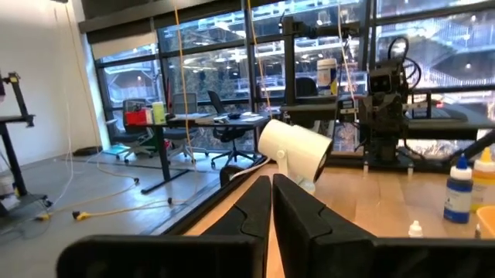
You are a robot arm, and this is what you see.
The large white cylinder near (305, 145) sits 54.1 centimetres from the camera.
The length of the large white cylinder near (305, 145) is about 15.3 centimetres.
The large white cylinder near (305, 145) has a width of 8.9 centimetres.
